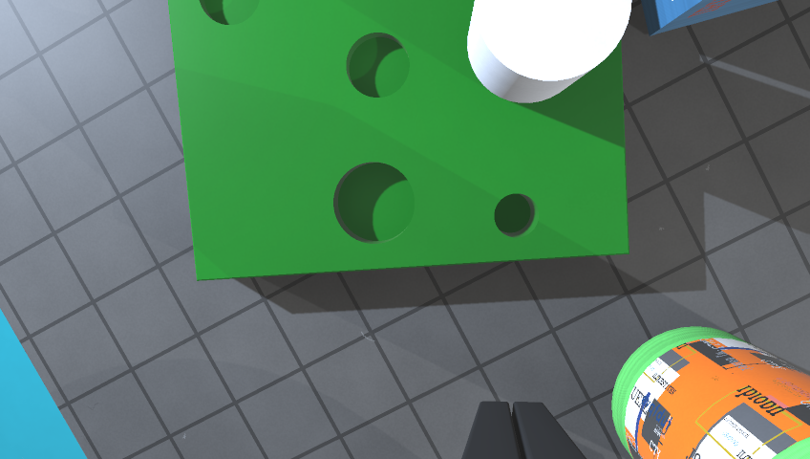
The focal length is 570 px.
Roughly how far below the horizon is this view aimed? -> About 84°
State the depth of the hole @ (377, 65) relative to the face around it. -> About 0.6 cm
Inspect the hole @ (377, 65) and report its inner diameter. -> About 2.0 cm
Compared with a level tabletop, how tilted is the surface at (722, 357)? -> About 90°
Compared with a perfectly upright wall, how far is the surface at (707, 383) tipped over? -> About 0°
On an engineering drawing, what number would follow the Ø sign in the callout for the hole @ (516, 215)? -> About 1.4 cm
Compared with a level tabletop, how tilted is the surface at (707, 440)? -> About 90°
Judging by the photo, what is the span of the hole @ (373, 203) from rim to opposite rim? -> About 2.6 cm
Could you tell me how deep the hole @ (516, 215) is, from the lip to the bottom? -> About 1.6 cm
